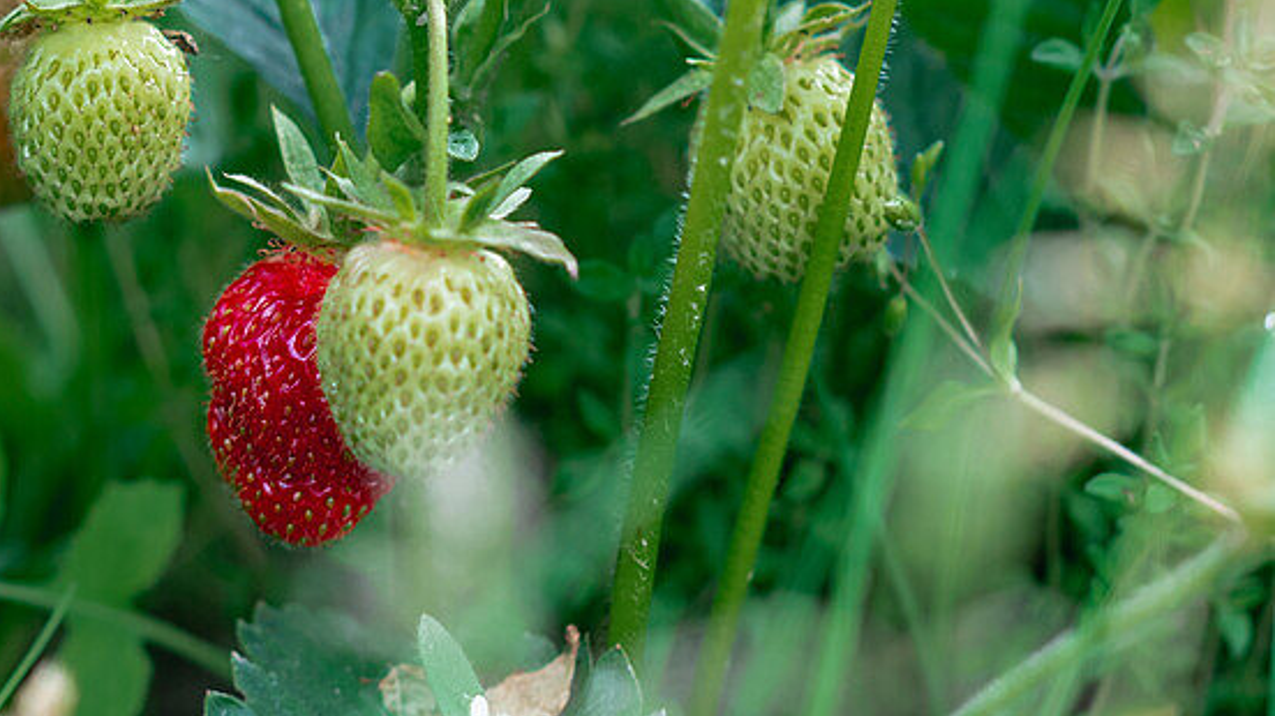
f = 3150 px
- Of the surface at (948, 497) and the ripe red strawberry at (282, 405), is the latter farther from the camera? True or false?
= False
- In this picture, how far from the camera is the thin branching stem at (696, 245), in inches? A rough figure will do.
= 12
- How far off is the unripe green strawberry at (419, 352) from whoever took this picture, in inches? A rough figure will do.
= 12
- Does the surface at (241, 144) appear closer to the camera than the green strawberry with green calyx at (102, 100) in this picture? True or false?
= False
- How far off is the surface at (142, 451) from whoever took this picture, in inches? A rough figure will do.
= 17
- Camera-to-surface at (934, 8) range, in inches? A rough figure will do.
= 16
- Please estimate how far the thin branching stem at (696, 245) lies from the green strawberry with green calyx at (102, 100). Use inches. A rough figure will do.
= 3
